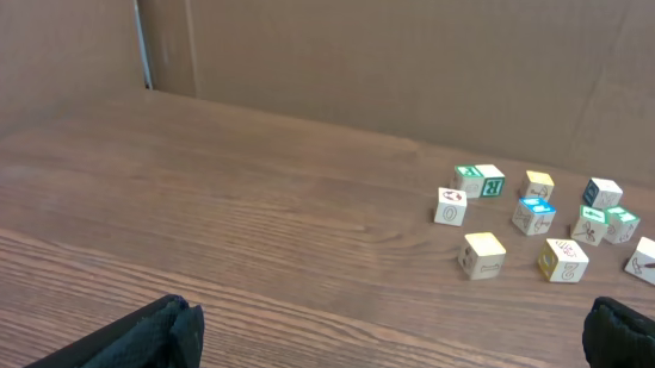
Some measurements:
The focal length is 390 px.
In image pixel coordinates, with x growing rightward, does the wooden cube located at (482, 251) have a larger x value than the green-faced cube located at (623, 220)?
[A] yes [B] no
B
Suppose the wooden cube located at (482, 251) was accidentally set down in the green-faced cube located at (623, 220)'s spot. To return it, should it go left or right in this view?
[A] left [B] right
A
